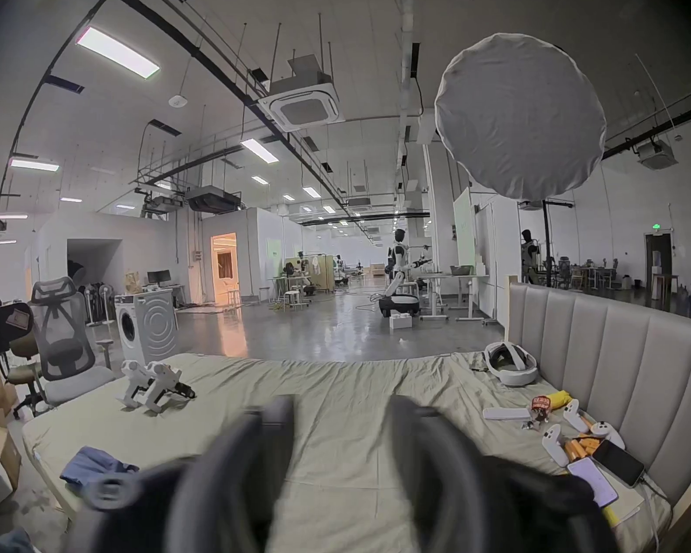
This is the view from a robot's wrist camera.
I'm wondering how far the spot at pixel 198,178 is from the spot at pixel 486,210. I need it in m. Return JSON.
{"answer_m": 8.0}

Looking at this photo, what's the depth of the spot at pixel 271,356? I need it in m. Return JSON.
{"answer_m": 2.8}

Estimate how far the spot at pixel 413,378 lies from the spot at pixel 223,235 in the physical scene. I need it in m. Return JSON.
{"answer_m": 8.0}

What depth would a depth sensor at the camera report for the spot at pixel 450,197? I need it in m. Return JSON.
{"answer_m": 5.8}

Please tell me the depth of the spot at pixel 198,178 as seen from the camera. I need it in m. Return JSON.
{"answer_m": 6.8}

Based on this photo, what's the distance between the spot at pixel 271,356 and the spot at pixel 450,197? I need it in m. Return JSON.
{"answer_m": 5.5}

